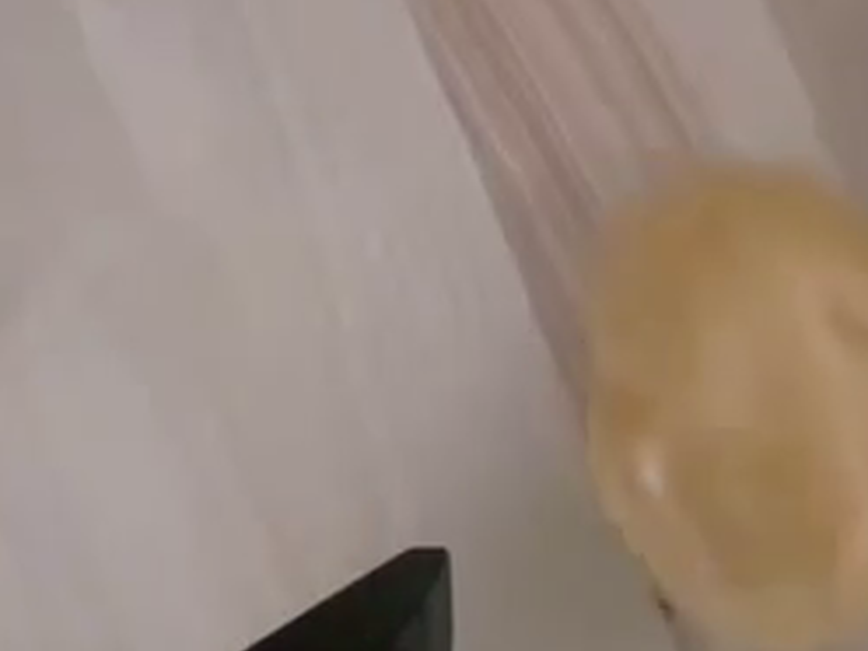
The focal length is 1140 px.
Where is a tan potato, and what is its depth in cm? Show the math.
Location: (768, 404)
Edge pixels: (770, 169), (770, 649)
Size in pixels = 649 - 169 = 480 px
Physical size: about 6.0 cm
Distance from the camera = focal length * physical size / size in pixels = 1140 * 6.0 / 480 = 14.2 cm
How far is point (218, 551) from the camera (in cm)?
14.7
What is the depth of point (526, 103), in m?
0.154
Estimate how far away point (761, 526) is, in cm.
13.3
